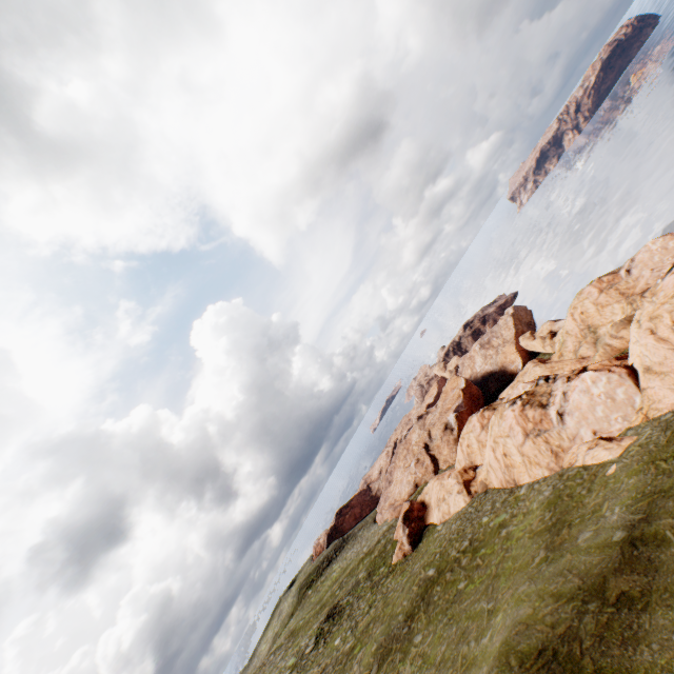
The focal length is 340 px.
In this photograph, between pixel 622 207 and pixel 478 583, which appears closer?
pixel 478 583

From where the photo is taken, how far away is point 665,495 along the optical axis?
636 inches

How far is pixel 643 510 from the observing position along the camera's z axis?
54.0ft

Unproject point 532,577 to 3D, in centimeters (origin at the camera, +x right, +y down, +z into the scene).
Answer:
(1074, 1323, 1853)

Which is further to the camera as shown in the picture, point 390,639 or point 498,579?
point 390,639

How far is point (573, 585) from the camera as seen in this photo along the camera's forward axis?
15242mm

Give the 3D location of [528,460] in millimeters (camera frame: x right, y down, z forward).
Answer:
(18256, 11819, 32188)

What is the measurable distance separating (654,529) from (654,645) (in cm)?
554

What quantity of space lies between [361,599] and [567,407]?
34308 millimetres

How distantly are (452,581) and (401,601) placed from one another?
6.67 metres

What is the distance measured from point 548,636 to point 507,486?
77.2 ft

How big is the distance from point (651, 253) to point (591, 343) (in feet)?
44.2

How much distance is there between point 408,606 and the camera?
98.8 feet

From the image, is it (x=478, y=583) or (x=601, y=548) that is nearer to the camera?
(x=601, y=548)

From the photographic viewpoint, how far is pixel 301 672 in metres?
35.6

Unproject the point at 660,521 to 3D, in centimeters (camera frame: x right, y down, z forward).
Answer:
(1440, 822, 1498)

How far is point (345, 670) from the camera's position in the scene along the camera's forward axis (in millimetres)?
29859

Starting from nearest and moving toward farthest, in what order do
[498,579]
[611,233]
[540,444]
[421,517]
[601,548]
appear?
[601,548], [498,579], [540,444], [421,517], [611,233]

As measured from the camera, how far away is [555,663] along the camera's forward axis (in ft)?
40.3

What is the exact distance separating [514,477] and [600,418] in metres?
10.4

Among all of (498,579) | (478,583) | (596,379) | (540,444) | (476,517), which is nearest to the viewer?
(498,579)

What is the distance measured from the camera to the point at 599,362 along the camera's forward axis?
31359mm

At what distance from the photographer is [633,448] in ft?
74.3
